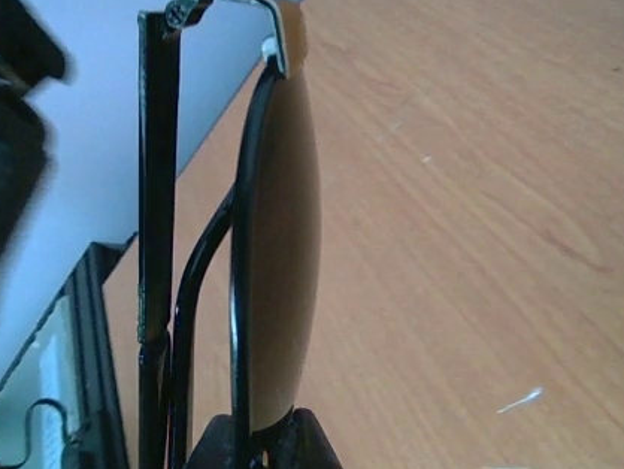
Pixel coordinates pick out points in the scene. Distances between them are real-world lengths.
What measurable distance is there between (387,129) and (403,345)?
0.415ft

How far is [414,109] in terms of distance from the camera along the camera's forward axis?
32.9cm

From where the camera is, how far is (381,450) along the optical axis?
272mm

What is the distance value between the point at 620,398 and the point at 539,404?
1.11 inches

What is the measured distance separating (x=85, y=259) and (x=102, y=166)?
0.111 meters

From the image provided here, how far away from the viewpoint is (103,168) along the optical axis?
56.7cm

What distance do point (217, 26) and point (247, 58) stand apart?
0.040m

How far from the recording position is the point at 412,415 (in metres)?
0.266

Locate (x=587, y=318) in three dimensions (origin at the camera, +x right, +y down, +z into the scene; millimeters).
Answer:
(101, 31, 227)

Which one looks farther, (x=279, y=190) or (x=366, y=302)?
(x=366, y=302)

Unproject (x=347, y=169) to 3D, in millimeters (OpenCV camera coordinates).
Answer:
(20, -39, 353)

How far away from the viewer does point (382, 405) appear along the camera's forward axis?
279 mm

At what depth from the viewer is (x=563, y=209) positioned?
24.8 centimetres

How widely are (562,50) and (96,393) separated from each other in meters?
0.429

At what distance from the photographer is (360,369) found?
0.296 m

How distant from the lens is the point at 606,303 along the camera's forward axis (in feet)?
0.734

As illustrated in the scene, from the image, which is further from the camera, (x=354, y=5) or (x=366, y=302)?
(x=354, y=5)

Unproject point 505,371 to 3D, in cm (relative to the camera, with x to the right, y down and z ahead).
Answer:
(7.7, 5.5, 24.3)

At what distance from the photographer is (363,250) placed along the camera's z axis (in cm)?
32.2

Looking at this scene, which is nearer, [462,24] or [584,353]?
[584,353]

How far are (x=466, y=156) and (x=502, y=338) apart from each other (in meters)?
0.092

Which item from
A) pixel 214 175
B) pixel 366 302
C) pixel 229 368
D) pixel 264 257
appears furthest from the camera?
pixel 214 175

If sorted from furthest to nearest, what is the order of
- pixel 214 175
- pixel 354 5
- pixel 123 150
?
pixel 123 150
pixel 214 175
pixel 354 5
